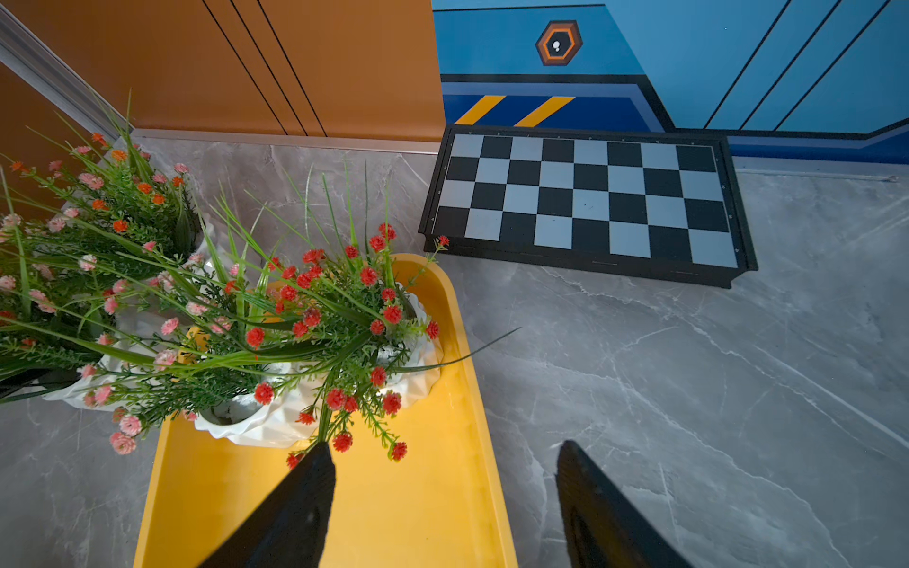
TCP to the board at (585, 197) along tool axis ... 0.277 m
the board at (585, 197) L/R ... right
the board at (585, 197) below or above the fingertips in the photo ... above
